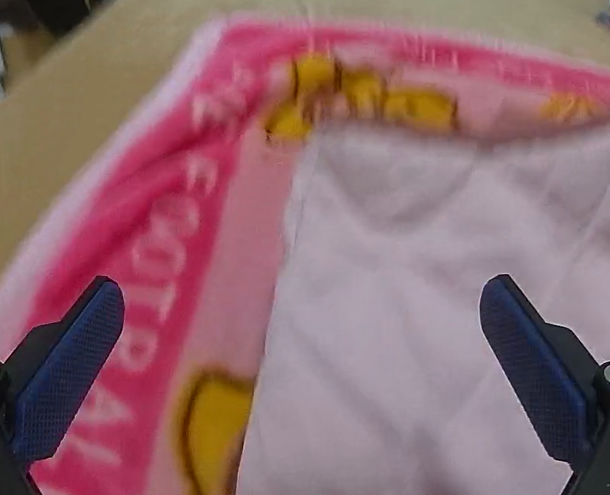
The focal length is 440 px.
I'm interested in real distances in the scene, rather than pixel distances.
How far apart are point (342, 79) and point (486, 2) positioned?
2.068 ft

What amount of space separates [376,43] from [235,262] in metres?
0.384

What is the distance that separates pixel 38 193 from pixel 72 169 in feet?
0.146

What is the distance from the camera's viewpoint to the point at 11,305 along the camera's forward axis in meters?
0.267

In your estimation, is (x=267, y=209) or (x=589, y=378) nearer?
(x=589, y=378)

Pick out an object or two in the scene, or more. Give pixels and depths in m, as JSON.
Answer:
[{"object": "floor", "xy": [21, 53], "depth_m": 1.116}, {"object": "blanket", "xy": [171, 221], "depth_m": 0.336}]

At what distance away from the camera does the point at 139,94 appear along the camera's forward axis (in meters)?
0.489

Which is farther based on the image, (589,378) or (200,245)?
(200,245)

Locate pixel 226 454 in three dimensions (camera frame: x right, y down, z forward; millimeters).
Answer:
(-42, 117, 224)

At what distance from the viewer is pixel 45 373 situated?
71 millimetres

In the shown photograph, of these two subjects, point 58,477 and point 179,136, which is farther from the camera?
point 179,136

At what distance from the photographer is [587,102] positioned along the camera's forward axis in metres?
0.499

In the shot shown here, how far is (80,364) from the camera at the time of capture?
0.086 metres

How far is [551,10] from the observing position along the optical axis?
0.858m

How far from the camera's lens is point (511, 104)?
48.2 cm

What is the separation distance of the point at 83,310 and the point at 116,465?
0.569 feet

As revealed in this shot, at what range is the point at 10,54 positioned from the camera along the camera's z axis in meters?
1.093

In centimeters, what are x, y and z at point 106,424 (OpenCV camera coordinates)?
(-11.4, 11.0, 22.6)
